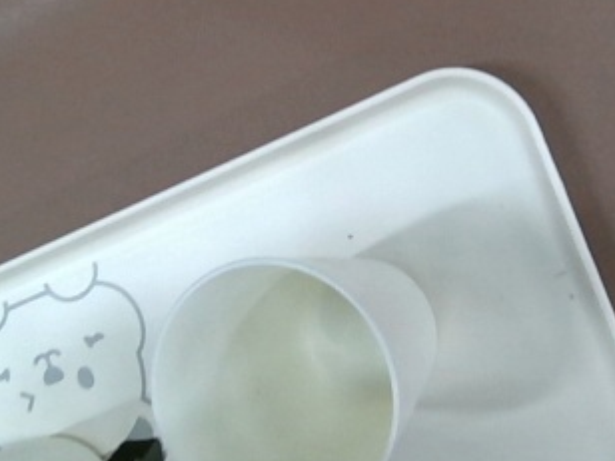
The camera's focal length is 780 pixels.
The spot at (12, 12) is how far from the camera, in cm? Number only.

35.8

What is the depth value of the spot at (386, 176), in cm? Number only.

29.2

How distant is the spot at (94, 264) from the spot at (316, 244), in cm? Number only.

10.2

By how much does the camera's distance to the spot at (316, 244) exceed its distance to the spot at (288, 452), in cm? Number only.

4.2

